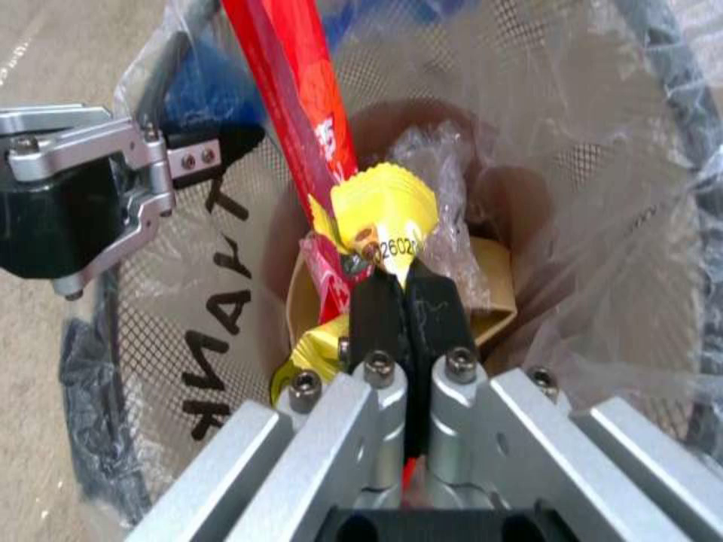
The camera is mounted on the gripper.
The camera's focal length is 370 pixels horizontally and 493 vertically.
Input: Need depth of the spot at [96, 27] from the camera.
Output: About 85.7 cm
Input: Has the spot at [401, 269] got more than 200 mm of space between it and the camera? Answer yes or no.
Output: No
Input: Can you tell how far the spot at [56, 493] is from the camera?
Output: About 51.3 cm
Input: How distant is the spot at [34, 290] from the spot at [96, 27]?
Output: About 51.1 cm
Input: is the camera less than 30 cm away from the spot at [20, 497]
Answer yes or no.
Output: No
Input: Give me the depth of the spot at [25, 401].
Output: About 56.0 cm
